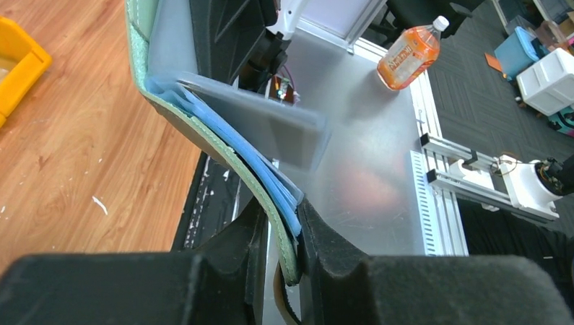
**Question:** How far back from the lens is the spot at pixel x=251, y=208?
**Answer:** 0.122 metres

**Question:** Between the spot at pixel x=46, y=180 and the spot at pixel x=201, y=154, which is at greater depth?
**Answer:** the spot at pixel x=201, y=154

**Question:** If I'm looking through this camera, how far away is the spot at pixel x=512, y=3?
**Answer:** 4.090 metres

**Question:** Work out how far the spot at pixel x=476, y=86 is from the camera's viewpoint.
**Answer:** 3.002 metres

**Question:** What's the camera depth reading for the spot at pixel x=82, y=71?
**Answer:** 0.519 metres

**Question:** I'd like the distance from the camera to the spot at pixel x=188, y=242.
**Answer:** 0.461 metres

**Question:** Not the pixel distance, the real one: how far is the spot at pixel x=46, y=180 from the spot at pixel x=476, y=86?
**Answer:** 3.457 metres

